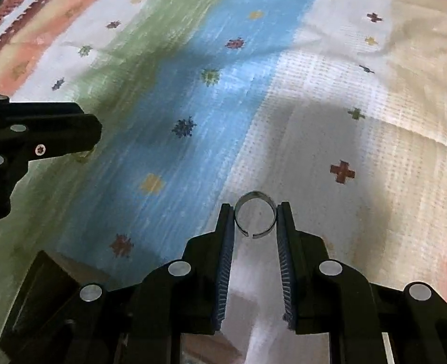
> How far from the camera would you say the surface at (350,249) is? [centimetres] Round it.
19
> Camera distance of the surface at (317,117)? [centimetres] Round it.
23
> Estimate how far from the lens the cloth at (402,71) is. [centimetres] Round it.
24
